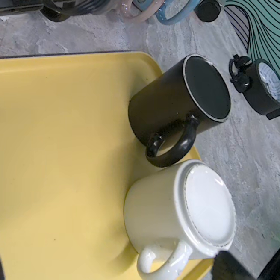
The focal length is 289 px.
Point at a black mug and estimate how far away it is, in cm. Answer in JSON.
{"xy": [183, 103], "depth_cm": 30.3}
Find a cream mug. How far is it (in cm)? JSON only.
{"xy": [183, 214], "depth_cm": 25.0}
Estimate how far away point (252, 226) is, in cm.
42.6
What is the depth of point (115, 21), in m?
0.437
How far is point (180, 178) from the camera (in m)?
0.266
